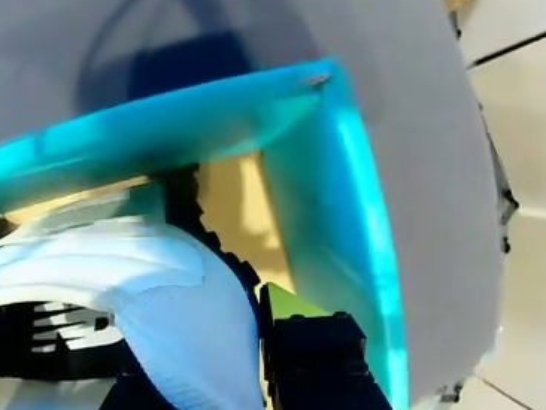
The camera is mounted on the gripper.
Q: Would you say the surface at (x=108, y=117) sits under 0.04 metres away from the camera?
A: no
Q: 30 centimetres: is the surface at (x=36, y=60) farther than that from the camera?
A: no
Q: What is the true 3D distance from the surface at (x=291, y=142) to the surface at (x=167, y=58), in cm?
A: approximately 13.5 centimetres
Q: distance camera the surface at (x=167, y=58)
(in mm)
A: approximately 205 millimetres
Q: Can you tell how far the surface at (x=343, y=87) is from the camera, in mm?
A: approximately 86 millimetres
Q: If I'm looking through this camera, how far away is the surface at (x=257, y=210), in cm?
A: approximately 22.3 centimetres
